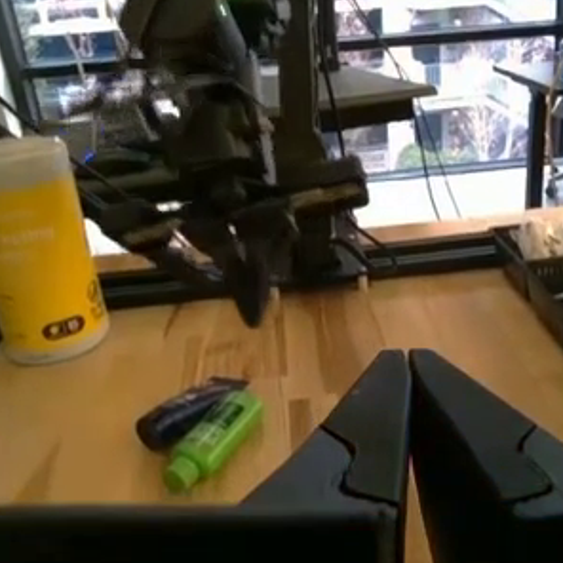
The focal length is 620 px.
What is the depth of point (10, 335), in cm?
61.7
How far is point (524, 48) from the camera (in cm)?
354.9
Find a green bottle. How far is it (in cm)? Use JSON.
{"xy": [223, 428], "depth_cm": 48.4}
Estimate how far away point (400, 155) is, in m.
3.734
